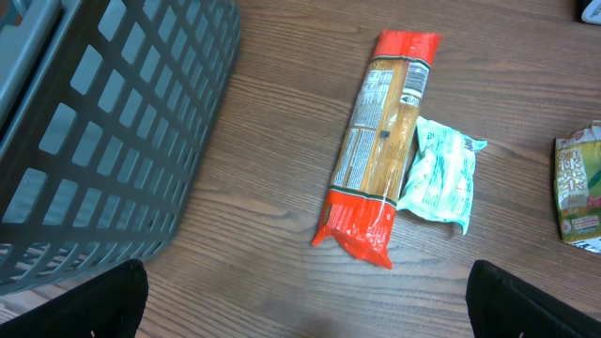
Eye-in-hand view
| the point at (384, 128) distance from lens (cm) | 35.1 |
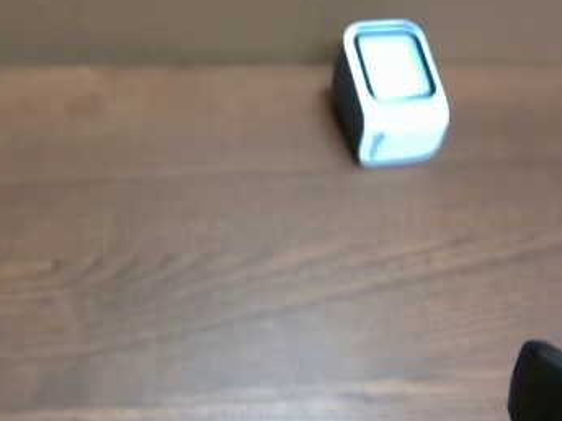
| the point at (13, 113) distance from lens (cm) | 51.6 |
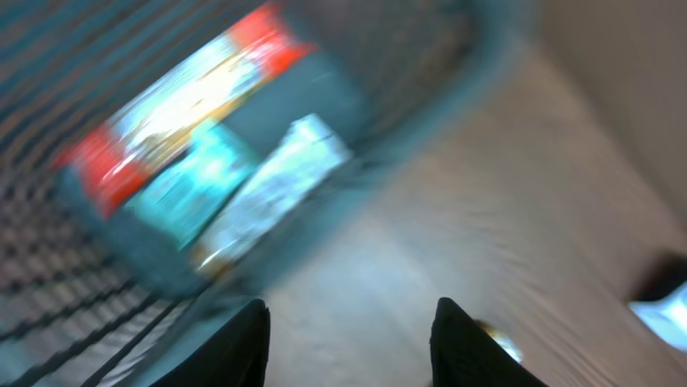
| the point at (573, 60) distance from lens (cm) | 53.1 |
